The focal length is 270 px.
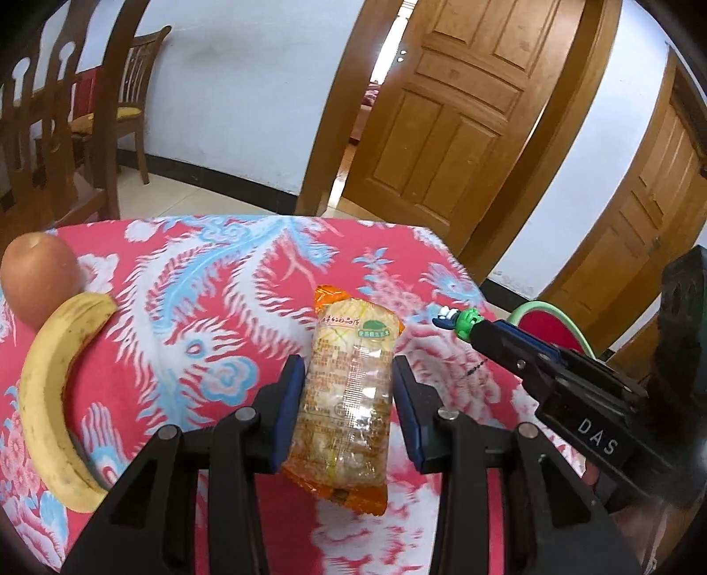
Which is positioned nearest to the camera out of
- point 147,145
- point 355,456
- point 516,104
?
point 355,456

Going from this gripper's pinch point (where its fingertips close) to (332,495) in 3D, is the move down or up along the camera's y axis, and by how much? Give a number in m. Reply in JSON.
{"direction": "down", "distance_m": 0.046}

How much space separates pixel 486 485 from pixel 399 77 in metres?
1.544

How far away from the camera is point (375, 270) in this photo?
270 millimetres

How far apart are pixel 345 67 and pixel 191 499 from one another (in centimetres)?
115.8

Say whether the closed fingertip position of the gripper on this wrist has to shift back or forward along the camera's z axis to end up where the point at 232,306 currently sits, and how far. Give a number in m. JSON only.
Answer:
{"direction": "forward", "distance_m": 0.056}

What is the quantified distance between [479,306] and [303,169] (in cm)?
105.7

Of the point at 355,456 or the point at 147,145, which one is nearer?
the point at 355,456

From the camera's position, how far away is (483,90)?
0.906 meters

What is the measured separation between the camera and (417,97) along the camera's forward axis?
1.085 m

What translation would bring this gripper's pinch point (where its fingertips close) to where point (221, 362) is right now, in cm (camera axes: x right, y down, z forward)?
(-8.1, 0.9, 2.4)

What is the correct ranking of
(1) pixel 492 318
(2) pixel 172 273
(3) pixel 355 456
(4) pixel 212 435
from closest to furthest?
(4) pixel 212 435
(3) pixel 355 456
(2) pixel 172 273
(1) pixel 492 318

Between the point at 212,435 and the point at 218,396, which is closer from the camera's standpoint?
the point at 212,435

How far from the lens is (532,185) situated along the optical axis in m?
0.891

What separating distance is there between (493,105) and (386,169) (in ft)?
2.293

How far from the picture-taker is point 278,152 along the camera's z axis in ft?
3.515

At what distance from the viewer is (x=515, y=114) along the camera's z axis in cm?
89.0

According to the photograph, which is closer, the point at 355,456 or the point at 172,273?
the point at 355,456

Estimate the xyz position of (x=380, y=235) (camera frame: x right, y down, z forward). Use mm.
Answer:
(37, -69, 323)

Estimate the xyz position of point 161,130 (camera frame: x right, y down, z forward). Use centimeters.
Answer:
(-104.2, -89.5, 103.2)

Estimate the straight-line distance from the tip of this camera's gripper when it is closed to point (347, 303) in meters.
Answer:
0.030

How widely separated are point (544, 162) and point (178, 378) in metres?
1.271

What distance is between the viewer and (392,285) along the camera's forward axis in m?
0.262

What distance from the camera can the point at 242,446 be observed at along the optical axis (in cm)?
6.3

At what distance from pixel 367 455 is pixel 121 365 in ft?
0.505

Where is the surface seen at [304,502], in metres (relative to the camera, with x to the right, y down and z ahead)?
(-0.024, 0.111, 0.111)

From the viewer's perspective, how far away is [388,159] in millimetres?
1352
